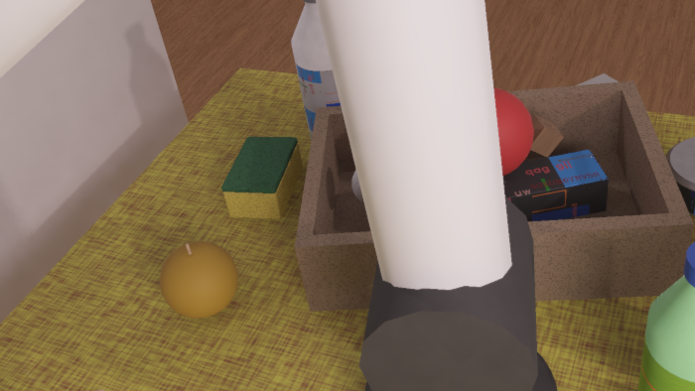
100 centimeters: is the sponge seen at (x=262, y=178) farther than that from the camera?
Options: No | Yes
No
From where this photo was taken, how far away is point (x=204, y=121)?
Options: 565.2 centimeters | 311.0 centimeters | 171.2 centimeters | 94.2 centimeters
94.2 centimeters
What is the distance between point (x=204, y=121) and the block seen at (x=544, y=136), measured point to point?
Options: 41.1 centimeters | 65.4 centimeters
41.1 centimeters
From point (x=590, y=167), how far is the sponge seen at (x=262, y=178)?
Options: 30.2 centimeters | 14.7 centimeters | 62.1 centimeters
30.2 centimeters
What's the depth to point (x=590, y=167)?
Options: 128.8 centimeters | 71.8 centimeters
71.8 centimeters
